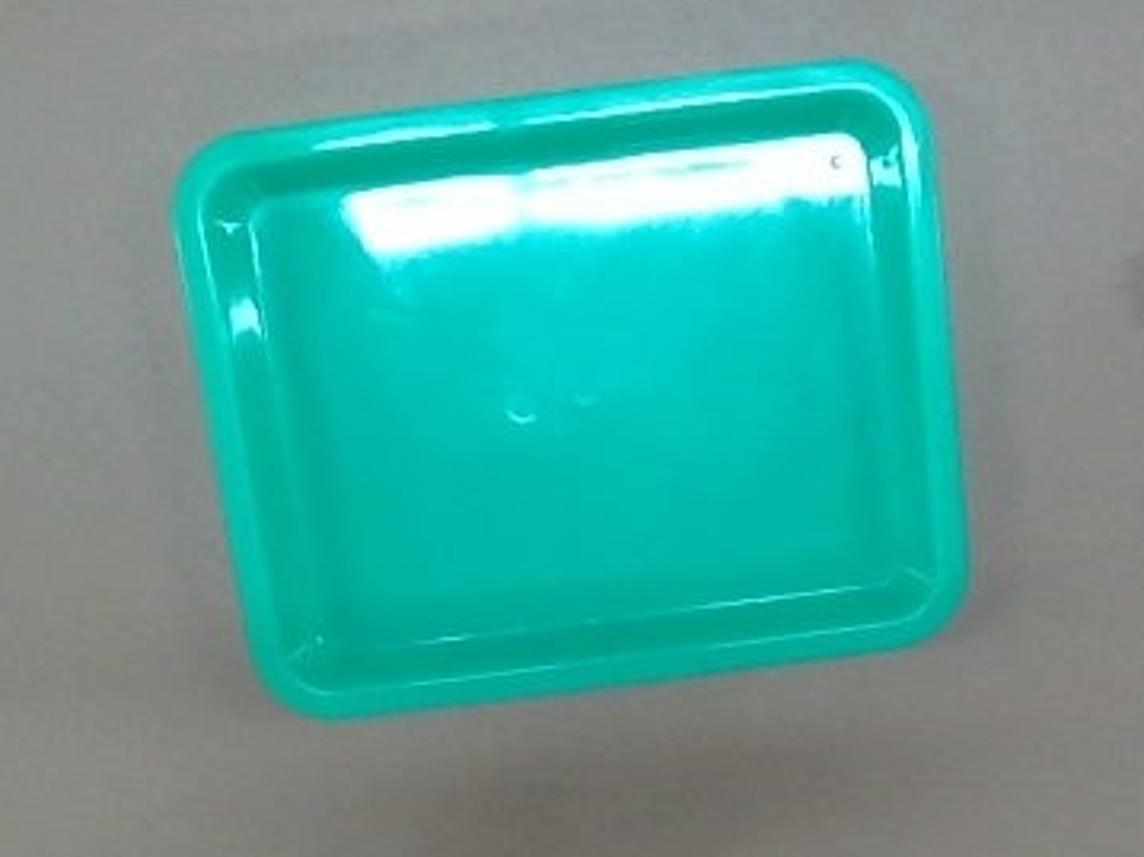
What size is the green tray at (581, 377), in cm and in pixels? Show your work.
True size ≈ 33.1 cm
Edges: (214, 435), (948, 343)
Size in the image = sqrt((948 - 214)^2 + (435 - 343)^2) = 740 px
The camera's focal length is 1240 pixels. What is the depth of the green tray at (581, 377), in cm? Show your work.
Depth = focal length * true size / size in the image = 1240 * 33.1 / 740 = 55.5 cm
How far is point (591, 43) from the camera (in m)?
0.56
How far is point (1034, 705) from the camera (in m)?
0.61
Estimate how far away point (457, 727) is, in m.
0.60
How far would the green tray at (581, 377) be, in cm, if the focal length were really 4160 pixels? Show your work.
Depth = focal length * true size / size in the image = 4160 * 33.1 / 740 = 186.1 cm
